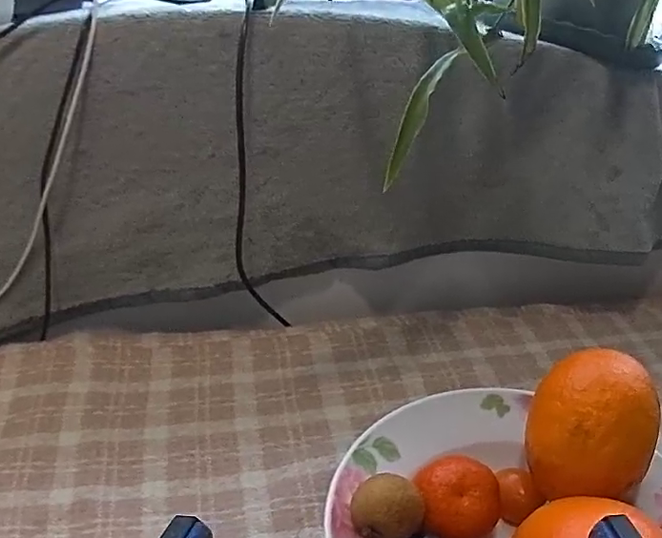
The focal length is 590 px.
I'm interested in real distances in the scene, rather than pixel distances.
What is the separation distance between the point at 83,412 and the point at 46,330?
89 millimetres

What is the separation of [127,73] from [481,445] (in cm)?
27.7

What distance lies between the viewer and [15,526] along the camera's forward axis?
23.0 cm

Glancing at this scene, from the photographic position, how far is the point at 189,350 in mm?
354

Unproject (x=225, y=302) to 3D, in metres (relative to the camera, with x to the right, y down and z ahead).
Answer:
(-0.070, 0.021, 0.385)

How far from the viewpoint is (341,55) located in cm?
33.0

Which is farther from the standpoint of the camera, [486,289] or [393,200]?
[486,289]

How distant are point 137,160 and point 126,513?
19.7cm

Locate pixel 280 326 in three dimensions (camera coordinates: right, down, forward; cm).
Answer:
(-3.4, 3.9, 39.7)

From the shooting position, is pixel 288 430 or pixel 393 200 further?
pixel 393 200

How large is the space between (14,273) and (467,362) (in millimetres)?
301

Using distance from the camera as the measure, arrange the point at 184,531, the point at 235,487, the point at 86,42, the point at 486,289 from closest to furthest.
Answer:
1. the point at 184,531
2. the point at 235,487
3. the point at 86,42
4. the point at 486,289

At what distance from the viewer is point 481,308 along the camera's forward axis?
42.1cm

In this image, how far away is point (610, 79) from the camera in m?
0.36

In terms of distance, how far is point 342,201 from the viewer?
14.84 inches

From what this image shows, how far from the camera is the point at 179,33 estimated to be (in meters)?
0.30

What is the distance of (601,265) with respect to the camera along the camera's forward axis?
451 millimetres

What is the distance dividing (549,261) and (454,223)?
9.4 centimetres

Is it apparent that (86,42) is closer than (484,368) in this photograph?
Yes

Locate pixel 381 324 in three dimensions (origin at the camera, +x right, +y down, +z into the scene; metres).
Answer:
(0.034, 0.037, 0.393)

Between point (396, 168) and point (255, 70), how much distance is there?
0.13 meters

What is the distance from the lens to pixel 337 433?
0.30 meters

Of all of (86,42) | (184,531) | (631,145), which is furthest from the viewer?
(631,145)
